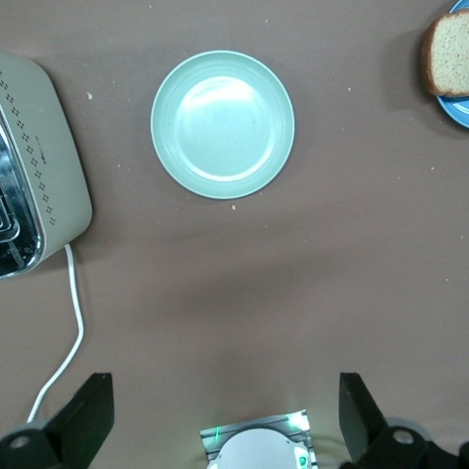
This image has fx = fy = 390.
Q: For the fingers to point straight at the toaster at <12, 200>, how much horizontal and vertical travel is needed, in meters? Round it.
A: Left by 0.23 m, up by 0.08 m.
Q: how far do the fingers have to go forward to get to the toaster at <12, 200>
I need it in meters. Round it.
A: 0.23 m.
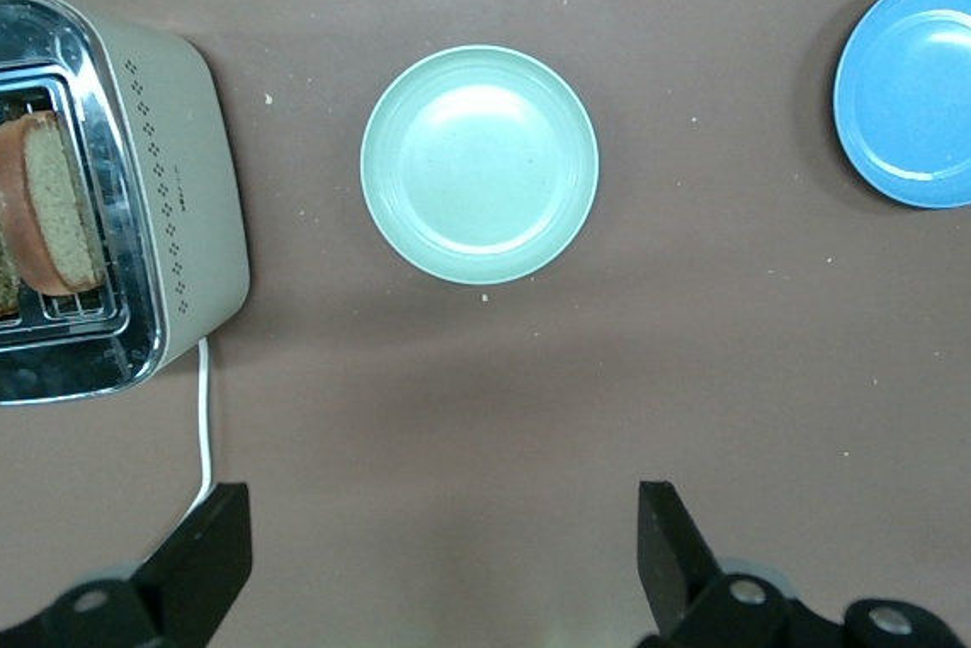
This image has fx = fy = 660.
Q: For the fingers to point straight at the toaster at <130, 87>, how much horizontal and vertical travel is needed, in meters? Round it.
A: Left by 0.21 m, up by 0.14 m.
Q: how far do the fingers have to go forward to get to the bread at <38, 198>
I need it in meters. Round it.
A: 0.20 m.
